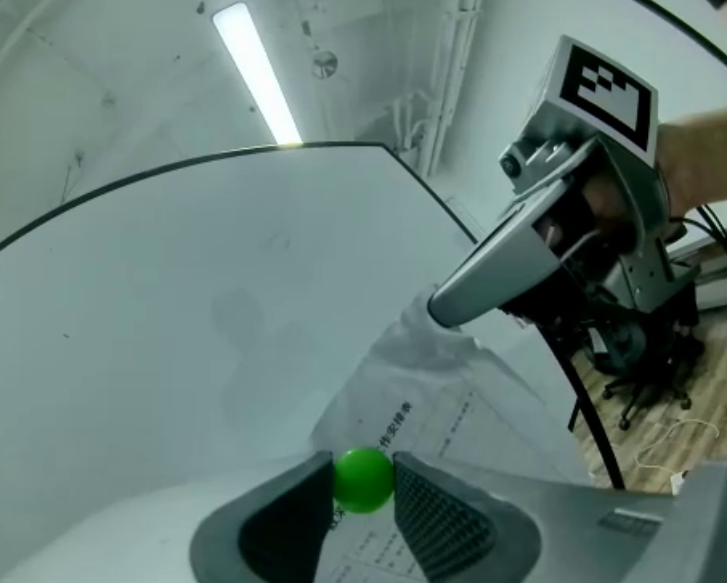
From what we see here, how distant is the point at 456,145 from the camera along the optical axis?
114.18 inches

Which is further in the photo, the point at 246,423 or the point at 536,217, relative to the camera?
the point at 246,423

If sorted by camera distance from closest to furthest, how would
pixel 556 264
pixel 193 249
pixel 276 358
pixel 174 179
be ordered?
pixel 556 264 → pixel 276 358 → pixel 193 249 → pixel 174 179

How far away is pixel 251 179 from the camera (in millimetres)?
413

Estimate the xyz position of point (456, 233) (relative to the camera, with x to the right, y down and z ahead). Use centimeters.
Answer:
(21.9, -14.1, 55.7)

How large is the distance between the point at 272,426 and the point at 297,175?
0.44 m

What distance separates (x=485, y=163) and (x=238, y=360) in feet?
11.11

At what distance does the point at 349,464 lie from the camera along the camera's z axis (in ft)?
0.32

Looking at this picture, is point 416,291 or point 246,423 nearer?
point 246,423

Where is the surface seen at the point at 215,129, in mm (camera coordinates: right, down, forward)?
(-1324, -1532, 1871)

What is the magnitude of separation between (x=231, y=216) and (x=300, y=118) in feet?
8.53

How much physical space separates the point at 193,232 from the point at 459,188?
360.4cm

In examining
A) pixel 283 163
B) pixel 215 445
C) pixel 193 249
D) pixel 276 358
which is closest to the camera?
pixel 215 445

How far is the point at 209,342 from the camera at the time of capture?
0.25 meters

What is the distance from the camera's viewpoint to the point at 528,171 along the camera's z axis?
0.447ft

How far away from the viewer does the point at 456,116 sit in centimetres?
260.9

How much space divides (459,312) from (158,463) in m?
0.31

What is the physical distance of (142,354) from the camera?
0.21 m

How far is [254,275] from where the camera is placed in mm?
315

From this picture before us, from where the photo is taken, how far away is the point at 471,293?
0.415ft

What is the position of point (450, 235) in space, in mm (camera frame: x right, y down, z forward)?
(197, -132, 541)

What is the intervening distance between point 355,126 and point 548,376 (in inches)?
126.29

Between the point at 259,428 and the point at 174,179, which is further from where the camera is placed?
the point at 174,179
